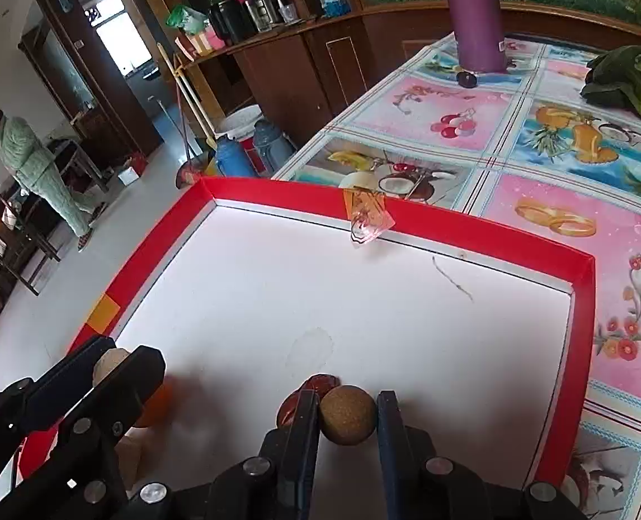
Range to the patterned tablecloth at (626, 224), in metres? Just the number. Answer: 0.153
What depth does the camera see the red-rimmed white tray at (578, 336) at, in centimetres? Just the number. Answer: 11.3
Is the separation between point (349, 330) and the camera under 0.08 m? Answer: No
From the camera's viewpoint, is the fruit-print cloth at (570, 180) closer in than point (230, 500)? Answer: No
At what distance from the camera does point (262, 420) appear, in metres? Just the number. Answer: 0.144
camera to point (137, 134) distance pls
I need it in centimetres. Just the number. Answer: 298.6
